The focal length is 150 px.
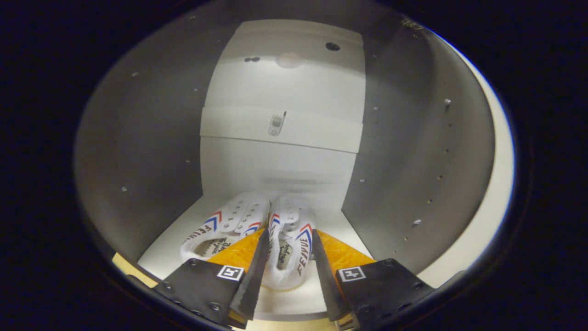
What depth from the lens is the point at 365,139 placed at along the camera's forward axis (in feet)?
0.877

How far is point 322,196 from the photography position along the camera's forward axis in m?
0.322

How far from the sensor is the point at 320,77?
248mm

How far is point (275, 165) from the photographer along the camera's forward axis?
0.292m

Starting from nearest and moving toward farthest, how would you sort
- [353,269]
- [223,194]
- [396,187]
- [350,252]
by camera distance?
[353,269] → [350,252] → [396,187] → [223,194]

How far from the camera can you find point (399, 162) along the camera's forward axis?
0.552 ft

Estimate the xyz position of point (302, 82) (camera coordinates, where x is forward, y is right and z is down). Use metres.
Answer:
(0.249, 0.009, -0.201)

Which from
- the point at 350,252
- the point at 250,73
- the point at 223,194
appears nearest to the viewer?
the point at 350,252

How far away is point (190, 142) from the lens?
0.231 m

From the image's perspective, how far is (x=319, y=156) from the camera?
293mm

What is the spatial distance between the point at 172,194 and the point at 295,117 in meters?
0.277

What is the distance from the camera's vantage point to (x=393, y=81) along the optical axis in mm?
162

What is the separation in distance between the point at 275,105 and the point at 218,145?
0.474 feet

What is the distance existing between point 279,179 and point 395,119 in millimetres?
245

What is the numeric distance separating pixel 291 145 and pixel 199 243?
0.789ft

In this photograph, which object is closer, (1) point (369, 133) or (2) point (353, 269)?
(2) point (353, 269)

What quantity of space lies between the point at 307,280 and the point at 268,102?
331 mm

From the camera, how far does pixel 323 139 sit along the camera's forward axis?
0.927 ft

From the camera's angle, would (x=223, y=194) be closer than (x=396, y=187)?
No

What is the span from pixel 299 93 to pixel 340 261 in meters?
0.299

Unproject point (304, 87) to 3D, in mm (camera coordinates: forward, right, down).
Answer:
(252, 13, -189)

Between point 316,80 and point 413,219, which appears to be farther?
point 316,80

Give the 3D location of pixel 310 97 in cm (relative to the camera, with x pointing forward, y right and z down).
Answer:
(25.8, 2.5, -16.5)
